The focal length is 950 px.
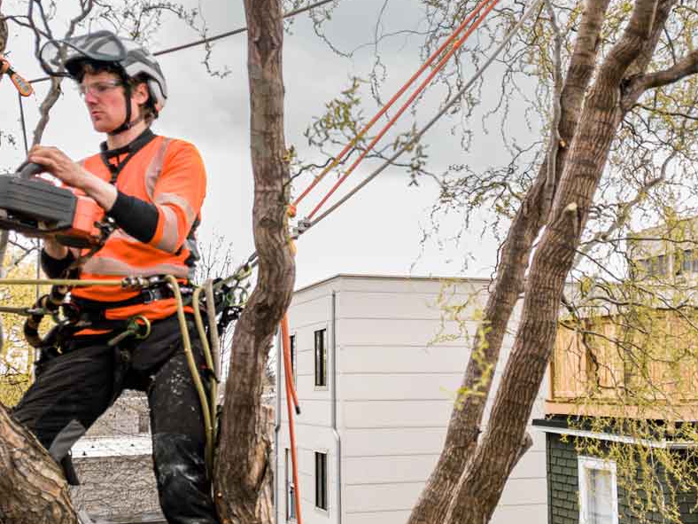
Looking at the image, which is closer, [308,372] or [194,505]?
[194,505]

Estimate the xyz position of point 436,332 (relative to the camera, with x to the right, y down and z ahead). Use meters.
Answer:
(1.59, 1.28, 17.34)

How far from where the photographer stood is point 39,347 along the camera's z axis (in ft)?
11.2

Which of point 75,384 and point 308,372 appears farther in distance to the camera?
point 308,372

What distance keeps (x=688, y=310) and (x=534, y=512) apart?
11.1m

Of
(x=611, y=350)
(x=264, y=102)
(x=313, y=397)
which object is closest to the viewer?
(x=264, y=102)

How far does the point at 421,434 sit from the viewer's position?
17443 millimetres

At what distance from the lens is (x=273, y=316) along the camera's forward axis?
118 inches

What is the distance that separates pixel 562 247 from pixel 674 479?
785 centimetres

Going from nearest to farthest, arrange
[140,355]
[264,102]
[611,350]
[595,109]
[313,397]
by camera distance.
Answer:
[264,102] < [140,355] < [595,109] < [611,350] < [313,397]

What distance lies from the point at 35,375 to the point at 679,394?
6161 mm

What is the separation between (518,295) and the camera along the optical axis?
4320 mm

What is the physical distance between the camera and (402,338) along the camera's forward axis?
1749 centimetres

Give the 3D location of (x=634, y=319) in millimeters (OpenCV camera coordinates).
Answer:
(1987, 401, 6582)

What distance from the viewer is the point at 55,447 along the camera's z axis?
10.8 ft

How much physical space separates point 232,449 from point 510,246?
1949 millimetres

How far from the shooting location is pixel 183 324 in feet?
9.75

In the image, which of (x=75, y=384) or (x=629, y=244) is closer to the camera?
(x=75, y=384)

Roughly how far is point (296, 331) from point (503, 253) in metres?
15.5

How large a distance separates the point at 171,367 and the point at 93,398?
344 millimetres

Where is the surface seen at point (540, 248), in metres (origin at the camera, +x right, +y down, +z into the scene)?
(0.82, -0.06, 4.05)

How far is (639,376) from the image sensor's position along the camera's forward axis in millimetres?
7386

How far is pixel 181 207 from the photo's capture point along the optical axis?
10.1 feet
